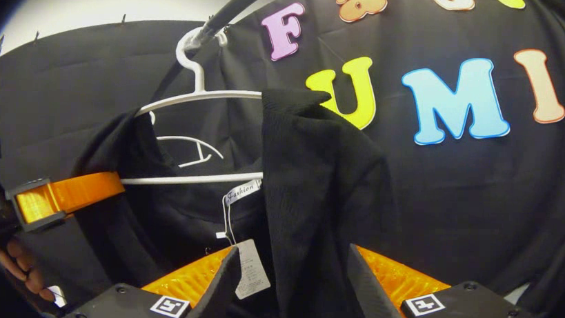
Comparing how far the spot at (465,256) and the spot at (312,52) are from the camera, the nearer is the spot at (465,256).
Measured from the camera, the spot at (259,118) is 103 centimetres away.
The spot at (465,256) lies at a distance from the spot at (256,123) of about 113 centimetres.
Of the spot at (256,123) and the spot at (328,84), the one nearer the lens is the spot at (328,84).
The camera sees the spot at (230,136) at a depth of 117 centimetres.
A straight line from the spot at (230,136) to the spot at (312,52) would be 65 centimetres long.
